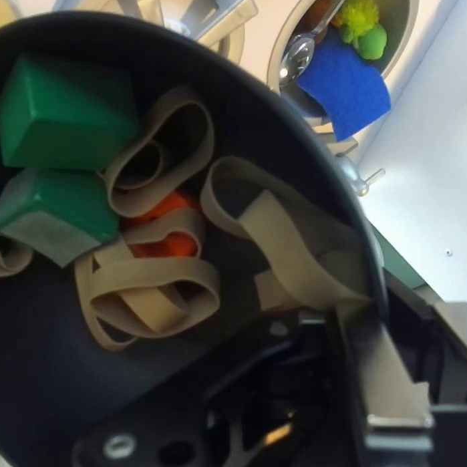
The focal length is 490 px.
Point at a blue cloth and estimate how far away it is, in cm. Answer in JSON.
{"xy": [340, 80], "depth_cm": 46.3}
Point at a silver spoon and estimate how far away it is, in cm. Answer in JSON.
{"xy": [298, 55], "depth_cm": 42.6}
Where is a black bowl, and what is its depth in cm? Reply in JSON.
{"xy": [37, 382], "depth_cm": 19.6}
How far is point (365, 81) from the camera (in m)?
0.471
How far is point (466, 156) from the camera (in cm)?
50.1
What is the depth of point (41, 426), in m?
0.189
